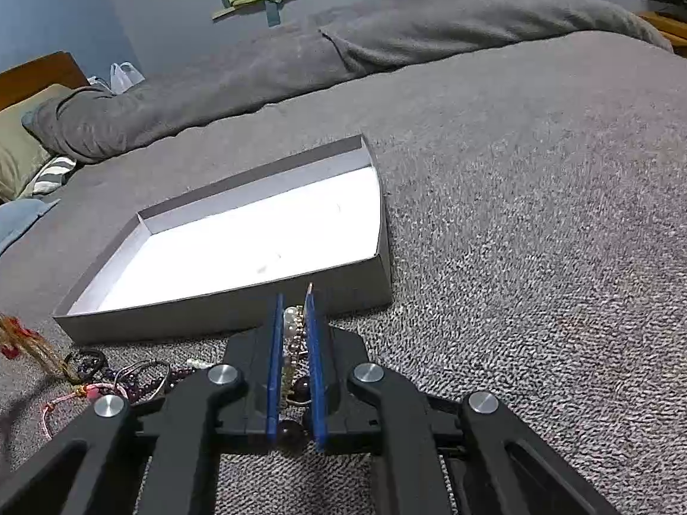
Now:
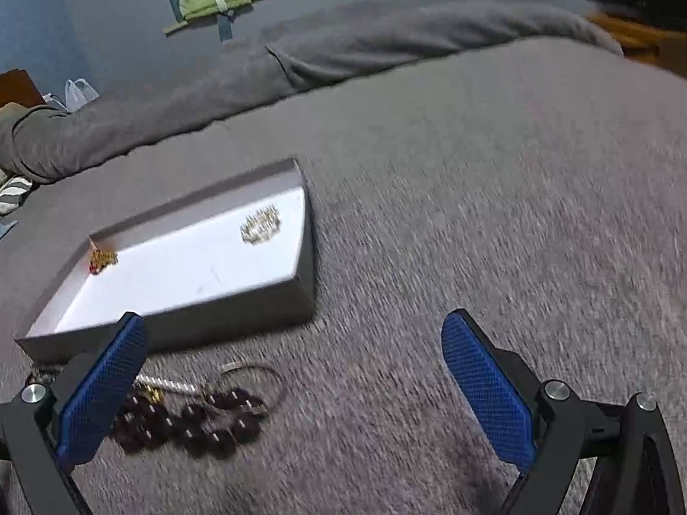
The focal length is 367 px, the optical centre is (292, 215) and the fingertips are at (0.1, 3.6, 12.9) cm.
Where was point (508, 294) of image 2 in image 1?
[592, 283]
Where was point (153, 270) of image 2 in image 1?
[208, 249]
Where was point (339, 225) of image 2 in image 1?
[412, 207]
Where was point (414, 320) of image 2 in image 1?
[499, 306]
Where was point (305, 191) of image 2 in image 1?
[376, 171]
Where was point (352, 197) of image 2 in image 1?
[423, 179]
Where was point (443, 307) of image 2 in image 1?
[528, 294]
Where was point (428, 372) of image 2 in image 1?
[518, 362]
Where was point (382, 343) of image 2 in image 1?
[468, 330]
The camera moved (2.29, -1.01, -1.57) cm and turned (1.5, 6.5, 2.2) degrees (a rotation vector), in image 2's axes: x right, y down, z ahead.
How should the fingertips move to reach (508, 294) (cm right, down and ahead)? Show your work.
Match in image 1: (592, 283)
Lens distortion: too large to triangulate
Depth by eye ≈ 17.5 cm
Right of the camera ≈ 12.0 cm
Down from the camera ≈ 4.4 cm
Offset = (right, down, depth) - fingertips = (12.0, 4.4, 17.5) - (0.1, 3.6, 12.9) = (11.9, 0.8, 4.6) cm
Between the fingers? no
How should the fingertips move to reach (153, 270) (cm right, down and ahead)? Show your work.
Match in image 1: (208, 249)
Lens distortion: too large to triangulate
Depth by eye ≈ 35.1 cm
Right of the camera ≈ -14.1 cm
Down from the camera ≈ 5.7 cm
Offset = (right, down, depth) - fingertips = (-14.1, 5.7, 35.1) - (0.1, 3.6, 12.9) = (-14.2, 2.1, 22.2) cm
Between the fingers? no
